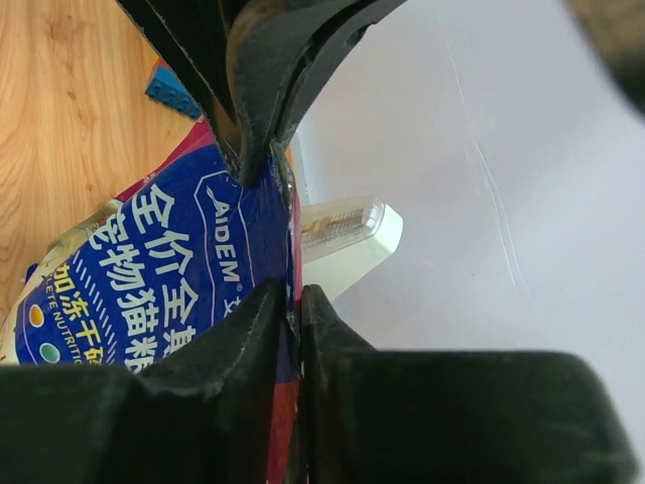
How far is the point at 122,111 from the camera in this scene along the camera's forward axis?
0.441 meters

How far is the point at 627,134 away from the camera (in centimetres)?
32.8

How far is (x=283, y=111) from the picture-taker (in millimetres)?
122

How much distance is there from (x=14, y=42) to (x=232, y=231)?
382mm

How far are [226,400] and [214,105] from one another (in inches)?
4.11

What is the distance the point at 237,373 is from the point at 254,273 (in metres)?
0.089

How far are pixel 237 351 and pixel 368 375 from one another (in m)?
0.057

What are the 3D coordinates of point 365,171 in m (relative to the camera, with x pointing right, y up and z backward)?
(0.051, 0.084, -0.519)

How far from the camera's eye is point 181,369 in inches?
2.92

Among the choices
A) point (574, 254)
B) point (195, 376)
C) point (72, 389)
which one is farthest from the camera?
point (574, 254)

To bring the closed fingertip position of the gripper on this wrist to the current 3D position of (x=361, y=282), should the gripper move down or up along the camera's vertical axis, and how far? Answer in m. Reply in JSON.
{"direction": "down", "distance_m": 0.031}

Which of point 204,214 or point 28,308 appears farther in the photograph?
point 28,308

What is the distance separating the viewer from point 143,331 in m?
0.187

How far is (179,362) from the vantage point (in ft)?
0.257

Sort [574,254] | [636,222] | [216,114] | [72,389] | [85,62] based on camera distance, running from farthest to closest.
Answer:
[85,62], [574,254], [636,222], [216,114], [72,389]

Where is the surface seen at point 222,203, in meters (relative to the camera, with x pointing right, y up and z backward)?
(-0.040, 0.015, -0.170)

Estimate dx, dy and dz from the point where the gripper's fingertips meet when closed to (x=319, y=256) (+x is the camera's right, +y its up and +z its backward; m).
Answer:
(0.009, 0.005, -0.219)

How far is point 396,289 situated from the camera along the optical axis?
18.89 inches

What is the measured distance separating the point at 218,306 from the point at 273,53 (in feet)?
0.363

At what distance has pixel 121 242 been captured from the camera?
0.182 meters

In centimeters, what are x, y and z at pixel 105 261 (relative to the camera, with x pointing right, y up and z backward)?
(-9.5, -0.9, -18.6)

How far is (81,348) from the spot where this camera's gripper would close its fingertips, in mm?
117

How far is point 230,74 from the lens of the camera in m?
0.094

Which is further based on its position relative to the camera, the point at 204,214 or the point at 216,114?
the point at 204,214

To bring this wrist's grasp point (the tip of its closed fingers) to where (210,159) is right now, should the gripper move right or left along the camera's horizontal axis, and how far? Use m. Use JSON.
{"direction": "left", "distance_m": 0.034}

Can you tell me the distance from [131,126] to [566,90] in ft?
1.344
